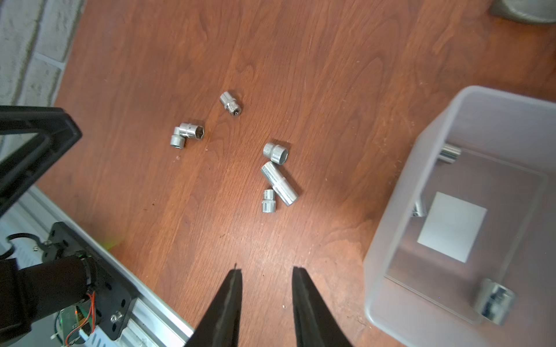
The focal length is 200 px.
Prompt: Would you say the longer socket @ (282, 188) is left or right of the gripper? Use a full sentence.
Response: Relative to my fingers, the longer socket @ (282, 188) is on my right.

Prompt: I need the offset from my fingertips to the small socket @ (228, 100) along my own left/right, up/down and forward/back axes. Use a full sentence.
Response: To land the fingertips on the small socket @ (228, 100), translate the gripper 5.0 centimetres left, 5.4 centimetres up and 18.0 centimetres forward.

Prompt: How distant is the translucent storage box @ (481, 239) from the gripper fingertips? Use a full sentence.
Response: The distance separating the translucent storage box @ (481, 239) from the fingertips is 18.6 centimetres.

